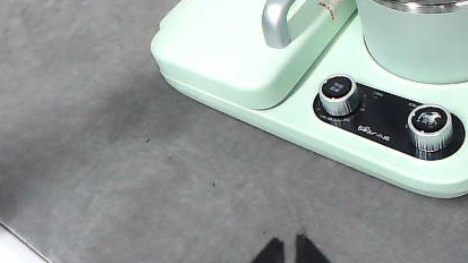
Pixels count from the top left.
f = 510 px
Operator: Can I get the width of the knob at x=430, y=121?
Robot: About 3.3 cm.
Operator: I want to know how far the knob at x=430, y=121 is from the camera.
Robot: About 39.6 cm.
